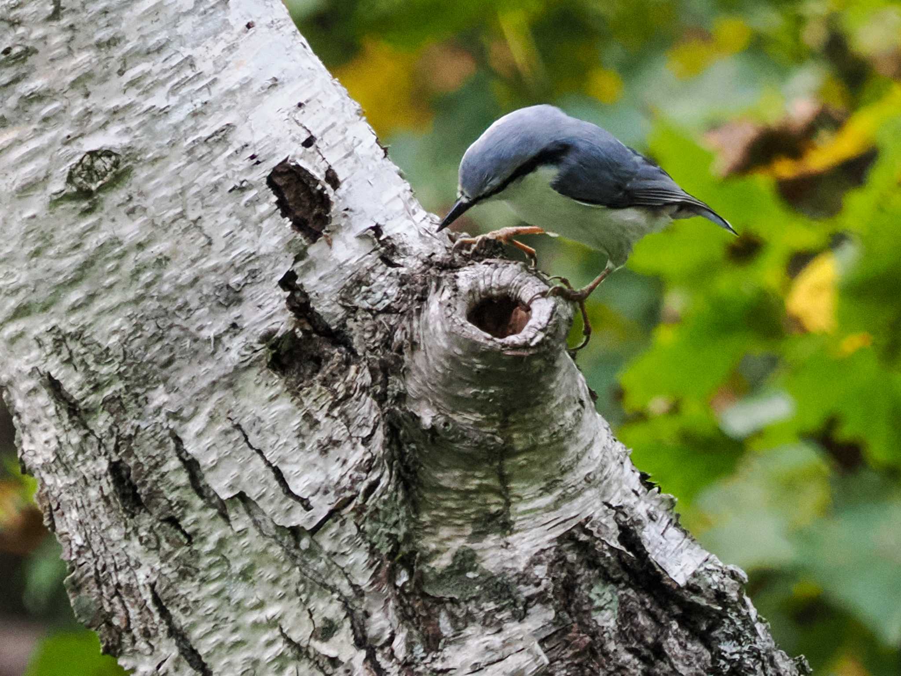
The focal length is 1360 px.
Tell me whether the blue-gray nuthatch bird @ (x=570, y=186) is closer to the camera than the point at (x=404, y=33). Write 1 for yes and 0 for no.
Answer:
1
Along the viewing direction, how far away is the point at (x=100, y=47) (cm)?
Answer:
41.5
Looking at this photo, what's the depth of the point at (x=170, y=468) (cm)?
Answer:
41.3
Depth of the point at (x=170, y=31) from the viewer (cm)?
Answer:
42.1
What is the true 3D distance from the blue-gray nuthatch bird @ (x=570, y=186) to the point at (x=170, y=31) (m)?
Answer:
0.205
